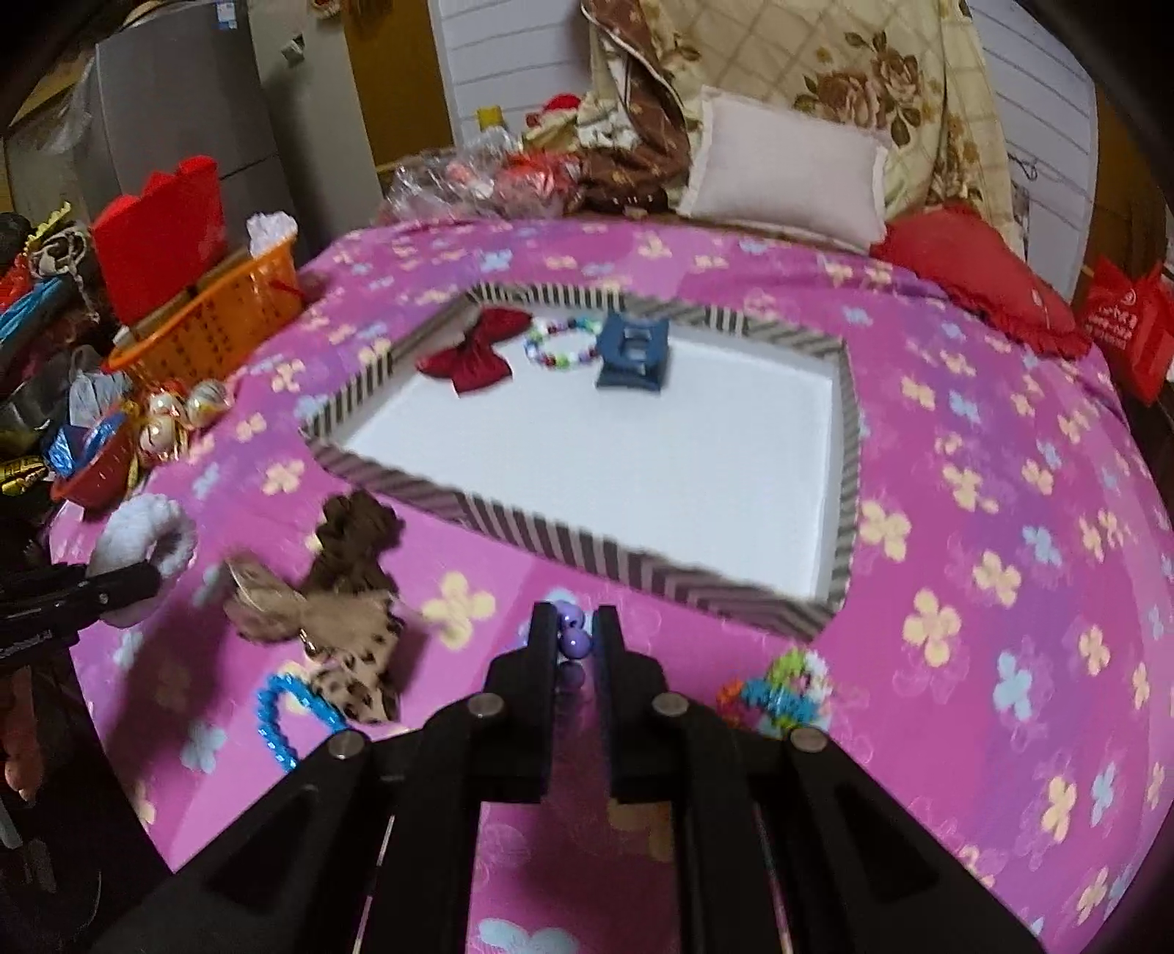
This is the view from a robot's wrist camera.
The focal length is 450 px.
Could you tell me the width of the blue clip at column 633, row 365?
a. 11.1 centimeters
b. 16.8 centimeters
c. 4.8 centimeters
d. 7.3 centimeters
c
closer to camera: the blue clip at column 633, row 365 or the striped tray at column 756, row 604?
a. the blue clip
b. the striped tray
b
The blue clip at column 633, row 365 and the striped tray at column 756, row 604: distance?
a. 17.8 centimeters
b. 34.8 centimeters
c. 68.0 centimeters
a
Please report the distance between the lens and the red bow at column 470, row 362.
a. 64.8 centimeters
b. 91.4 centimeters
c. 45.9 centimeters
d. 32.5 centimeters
d
